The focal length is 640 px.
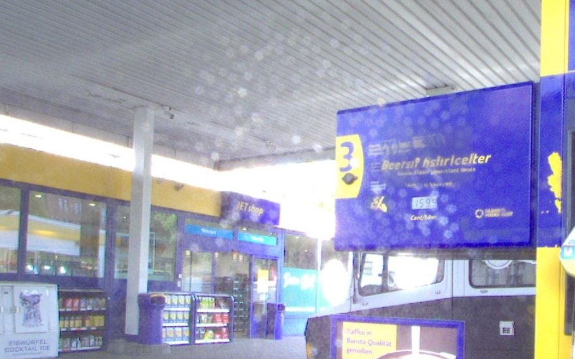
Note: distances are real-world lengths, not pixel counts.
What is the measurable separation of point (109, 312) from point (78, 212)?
430 centimetres

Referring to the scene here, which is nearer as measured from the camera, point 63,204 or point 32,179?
point 32,179

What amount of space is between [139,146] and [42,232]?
564 cm

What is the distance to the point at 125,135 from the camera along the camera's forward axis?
15.4 metres

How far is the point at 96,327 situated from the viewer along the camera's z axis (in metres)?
12.0

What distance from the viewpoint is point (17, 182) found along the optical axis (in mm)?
11595

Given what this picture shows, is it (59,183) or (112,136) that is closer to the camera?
(59,183)

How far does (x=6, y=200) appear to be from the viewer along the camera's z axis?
14.1 m

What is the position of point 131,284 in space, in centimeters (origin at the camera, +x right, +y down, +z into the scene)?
(-304, 200, 1252)

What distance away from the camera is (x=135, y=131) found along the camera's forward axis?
13.0 m

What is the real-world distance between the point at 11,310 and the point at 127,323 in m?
2.70

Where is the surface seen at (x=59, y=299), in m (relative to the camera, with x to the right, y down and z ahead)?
(-3.90, 1.99, 11.04)

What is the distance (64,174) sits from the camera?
1222 cm

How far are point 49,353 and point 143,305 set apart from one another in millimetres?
1961

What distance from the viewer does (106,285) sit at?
12.8 meters

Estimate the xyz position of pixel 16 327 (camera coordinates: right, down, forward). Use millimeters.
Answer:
(-4315, 2297, 10255)

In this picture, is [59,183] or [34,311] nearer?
[34,311]

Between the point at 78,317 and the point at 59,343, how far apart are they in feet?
3.02

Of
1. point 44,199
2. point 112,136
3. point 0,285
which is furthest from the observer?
point 112,136

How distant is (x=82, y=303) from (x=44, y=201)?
10.1 ft

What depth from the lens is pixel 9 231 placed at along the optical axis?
639 inches

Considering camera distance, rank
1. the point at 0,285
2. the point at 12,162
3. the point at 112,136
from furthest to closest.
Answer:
the point at 112,136, the point at 12,162, the point at 0,285

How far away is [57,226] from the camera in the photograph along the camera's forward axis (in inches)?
704
